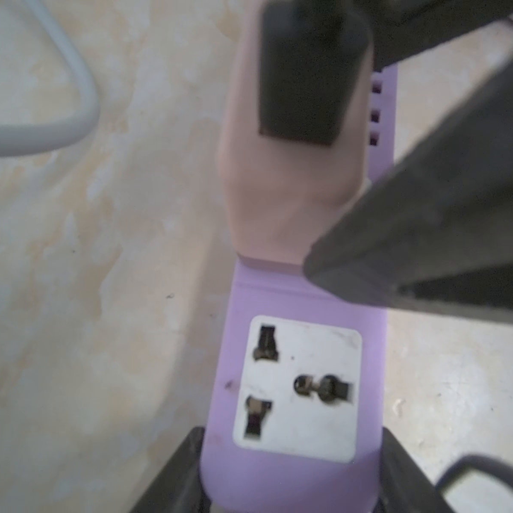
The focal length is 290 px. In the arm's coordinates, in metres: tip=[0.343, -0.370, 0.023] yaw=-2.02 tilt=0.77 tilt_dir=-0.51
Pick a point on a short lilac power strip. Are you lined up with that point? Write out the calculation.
Short lilac power strip: at (255, 482)
Going straight down, the gripper lands at: (276, 424)
Offset right in the picture ~ -0.007 m
Offset up in the picture ~ -0.007 m
Picture right, in the arm's axes = (cos(yaw), sin(yaw)) = (cos(-2.02), sin(-2.02)) = (-0.434, -0.901)
Picture up, in the arm's axes = (-sin(yaw), cos(yaw)) = (0.901, -0.434)
Move = offset right * picture right + offset up * picture up = -0.007 * (-0.434, -0.901) + (-0.007) * (0.901, -0.434) = (-0.003, 0.009) m
Goal = tip + move = (0.343, -0.370) + (-0.003, 0.009) = (0.340, -0.361) m
Distance to move = sqrt((-0.003)**2 + 0.009**2) = 0.009 m
Lined up (within 0.02 m)? 0.009 < 0.02, so yes
